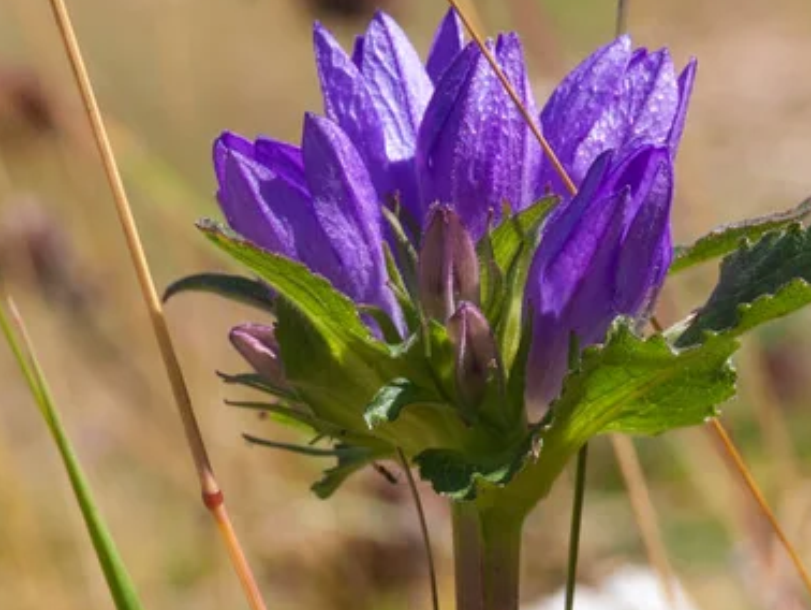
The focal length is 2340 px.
* **the purple petal near (599, 260) to the green leaf near (627, 398) straight line:** 12 mm
* **depth to the purple petal near (599, 260):** 195 mm
* **true distance the flower cluster near (468, 183) to the spot at (794, 263):** 29 mm
* **the spot at (367, 117) observed depth:** 207 mm
* **the spot at (599, 293) z-depth:** 196 mm
* **Distance (the spot at (599, 293), the spot at (410, 162)):** 24 mm
* **estimated depth of the flower cluster:** 201 mm
